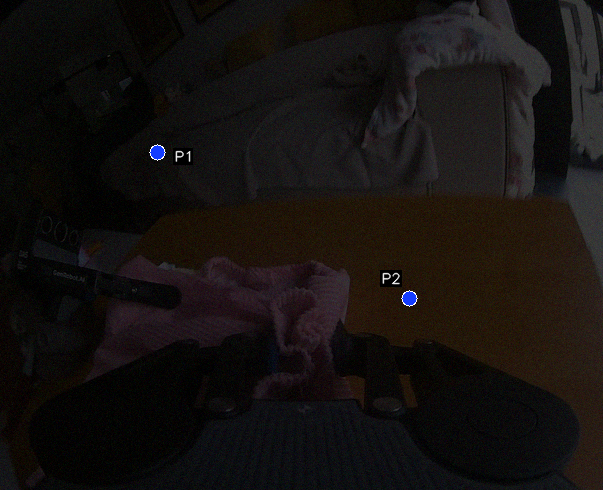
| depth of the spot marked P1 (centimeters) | 170 |
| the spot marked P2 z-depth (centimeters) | 18 |
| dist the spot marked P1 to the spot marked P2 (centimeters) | 204 |
